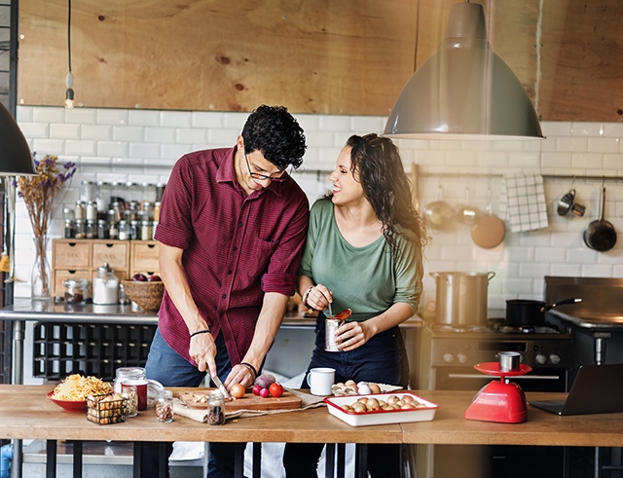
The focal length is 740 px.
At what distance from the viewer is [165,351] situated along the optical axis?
9.34 feet

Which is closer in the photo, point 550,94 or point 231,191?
point 231,191

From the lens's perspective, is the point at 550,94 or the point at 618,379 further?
the point at 550,94

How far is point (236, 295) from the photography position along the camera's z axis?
283 cm

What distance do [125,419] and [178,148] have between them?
9.61 ft

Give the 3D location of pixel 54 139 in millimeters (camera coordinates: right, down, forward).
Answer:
(-1687, -651, 4848)

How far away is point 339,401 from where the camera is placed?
90.2 inches

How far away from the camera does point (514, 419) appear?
221cm

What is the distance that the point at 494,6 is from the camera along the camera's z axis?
64cm

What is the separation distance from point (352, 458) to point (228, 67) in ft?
8.60

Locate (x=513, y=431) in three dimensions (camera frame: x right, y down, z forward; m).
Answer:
(0.59, 0.56, 2.14)

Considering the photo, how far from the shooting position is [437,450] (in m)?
3.80

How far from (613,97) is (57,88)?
3644 millimetres

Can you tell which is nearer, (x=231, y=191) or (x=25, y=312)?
(x=231, y=191)

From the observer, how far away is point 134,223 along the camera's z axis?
4758 millimetres

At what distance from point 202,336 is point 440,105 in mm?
2144

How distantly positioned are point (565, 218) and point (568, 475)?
2728 millimetres

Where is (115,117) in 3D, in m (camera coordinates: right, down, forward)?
(-1.29, -0.80, 4.86)

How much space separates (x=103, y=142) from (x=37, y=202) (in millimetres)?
579

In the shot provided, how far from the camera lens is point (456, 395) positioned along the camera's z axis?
8.80 ft

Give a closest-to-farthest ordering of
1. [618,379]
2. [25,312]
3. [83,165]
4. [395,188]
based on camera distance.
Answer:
[618,379]
[395,188]
[25,312]
[83,165]

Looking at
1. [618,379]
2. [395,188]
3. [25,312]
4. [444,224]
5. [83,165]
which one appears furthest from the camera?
[83,165]

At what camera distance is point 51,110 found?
484 cm
